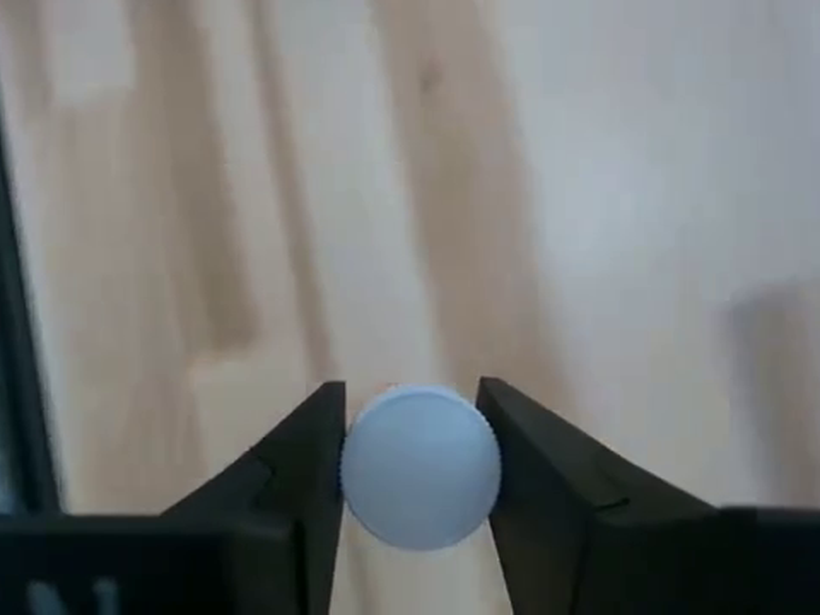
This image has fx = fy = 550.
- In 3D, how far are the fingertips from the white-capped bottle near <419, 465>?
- 0.9 inches
